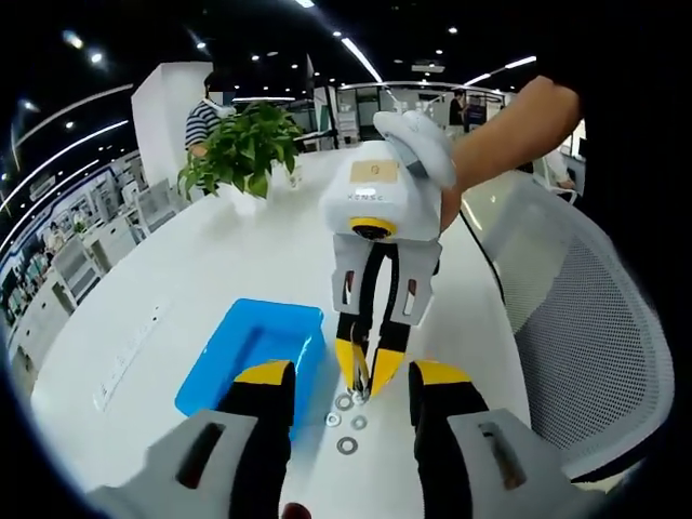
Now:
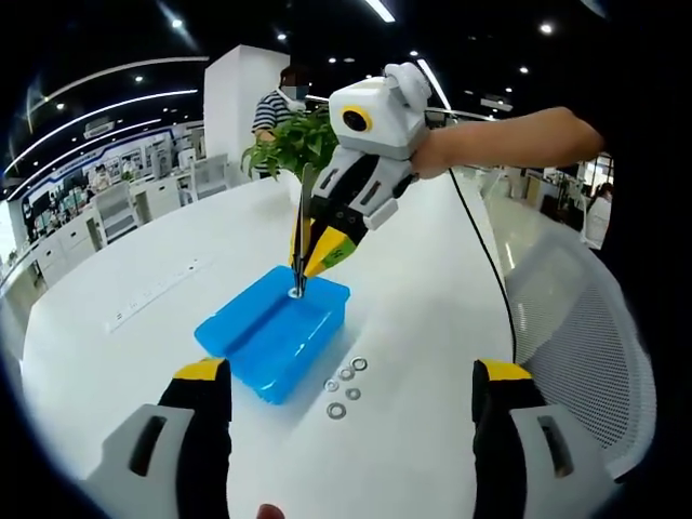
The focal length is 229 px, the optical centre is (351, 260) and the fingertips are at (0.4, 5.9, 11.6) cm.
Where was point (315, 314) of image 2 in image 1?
[293, 343]
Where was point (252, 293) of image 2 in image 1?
[221, 336]
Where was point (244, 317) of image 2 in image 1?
[220, 367]
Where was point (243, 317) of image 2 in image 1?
[219, 367]
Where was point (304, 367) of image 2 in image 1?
[300, 404]
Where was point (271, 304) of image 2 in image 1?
[243, 343]
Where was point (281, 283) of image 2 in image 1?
[248, 318]
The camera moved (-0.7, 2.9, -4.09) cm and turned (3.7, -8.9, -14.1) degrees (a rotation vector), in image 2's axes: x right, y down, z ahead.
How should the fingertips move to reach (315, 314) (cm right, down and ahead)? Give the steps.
Match in image 1: (293, 343)
Lens distortion: too large to triangulate
Estimated depth ≈ 31.4 cm
Right of the camera ≈ -5.1 cm
Down from the camera ≈ 7.5 cm
Offset = (right, down, depth) − fingertips = (-5.1, 7.5, 31.4) − (0.4, 5.9, 11.6) = (-5.5, 1.6, 19.8) cm
Between the fingers? no
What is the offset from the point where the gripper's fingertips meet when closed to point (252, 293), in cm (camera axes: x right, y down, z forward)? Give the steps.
Match in image 1: (221, 336)
Lens distortion: too large to triangulate
Estimated depth ≈ 28.4 cm
Right of the camera ≈ -13.2 cm
Down from the camera ≈ 4.4 cm
Offset = (right, down, depth) − fingertips = (-13.2, 4.4, 28.4) − (0.4, 5.9, 11.6) = (-13.6, -1.5, 16.8) cm
Between the fingers? no
